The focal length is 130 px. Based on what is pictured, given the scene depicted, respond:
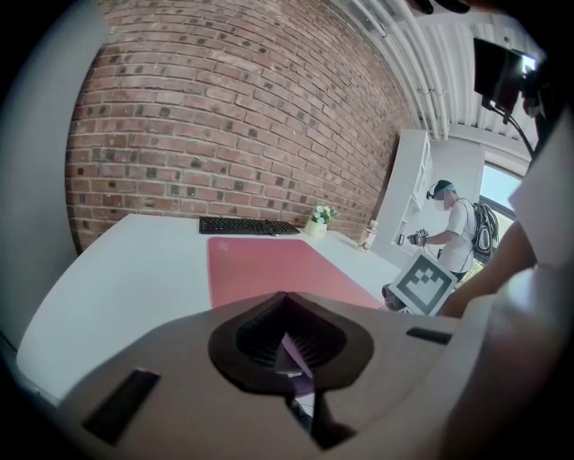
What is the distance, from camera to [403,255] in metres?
1.018

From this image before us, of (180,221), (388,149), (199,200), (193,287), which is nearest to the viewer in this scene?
(193,287)

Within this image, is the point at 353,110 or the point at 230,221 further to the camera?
the point at 353,110

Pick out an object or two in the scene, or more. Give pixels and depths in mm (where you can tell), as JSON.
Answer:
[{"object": "cloth", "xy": [300, 355]}, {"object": "small flower pot", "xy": [318, 217], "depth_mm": 664}, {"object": "person", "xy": [452, 228]}, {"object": "black keyboard", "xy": [247, 226], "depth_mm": 541}]

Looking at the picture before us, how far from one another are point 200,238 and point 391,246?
4.886ft

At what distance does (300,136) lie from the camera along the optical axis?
606mm

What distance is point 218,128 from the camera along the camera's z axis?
42.8cm

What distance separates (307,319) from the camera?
77 millimetres

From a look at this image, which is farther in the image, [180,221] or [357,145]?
[357,145]

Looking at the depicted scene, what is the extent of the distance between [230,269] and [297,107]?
2.471 ft

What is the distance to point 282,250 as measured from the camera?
48.1 centimetres

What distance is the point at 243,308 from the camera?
0.257 ft

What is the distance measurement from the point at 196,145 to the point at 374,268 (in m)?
0.901

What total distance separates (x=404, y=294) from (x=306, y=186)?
0.710 meters

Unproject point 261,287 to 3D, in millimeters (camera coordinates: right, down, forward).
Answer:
(-54, 131, 283)

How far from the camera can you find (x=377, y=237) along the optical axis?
4.039 feet

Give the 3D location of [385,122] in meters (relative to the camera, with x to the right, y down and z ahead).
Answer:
(0.909, -0.971, 0.877)

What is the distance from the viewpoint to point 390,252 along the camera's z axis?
1110mm
